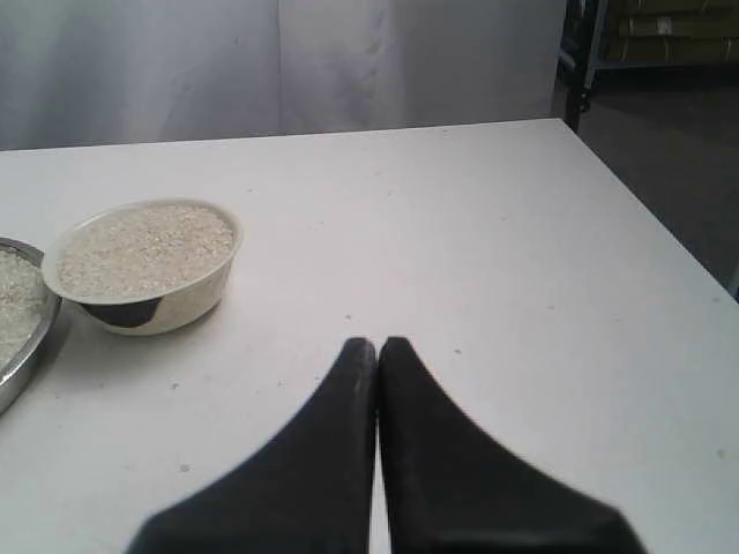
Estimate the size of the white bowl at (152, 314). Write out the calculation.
Real span ≈ 11.8 cm
Edge pixels: (42, 266), (230, 266)
Apparent span = 230 - 42 = 188 px
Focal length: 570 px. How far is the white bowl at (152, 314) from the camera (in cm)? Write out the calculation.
Distance = focal length · real span / apparent span = 570 · 11.8 / 188 = 35.8 cm
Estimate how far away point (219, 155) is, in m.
0.627
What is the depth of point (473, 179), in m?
0.565
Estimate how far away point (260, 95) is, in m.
0.827
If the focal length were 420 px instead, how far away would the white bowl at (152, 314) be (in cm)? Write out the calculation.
Distance = focal length · real span / apparent span = 420 · 11.8 / 188 = 26.4 cm
